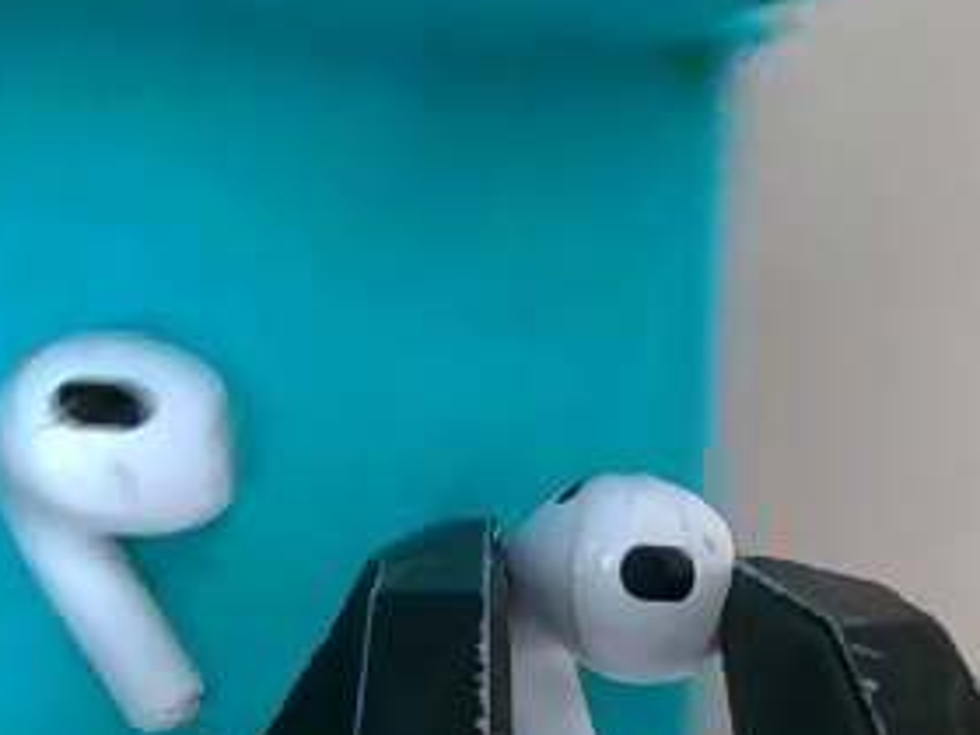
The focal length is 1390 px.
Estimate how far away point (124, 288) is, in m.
0.109
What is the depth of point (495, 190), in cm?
11.1
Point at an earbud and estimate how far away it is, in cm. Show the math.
Position in the image: (110, 432)
Opposite edges: (100, 333), (137, 731)
Size in pixels = sqrt((137 - 100)^2 + (731 - 333)^2) = 400 px
Real size: about 3.2 cm
Depth = focal length * real size / size in pixels = 1390 * 3.2 / 400 = 11.1 cm
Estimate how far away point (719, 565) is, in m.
0.098
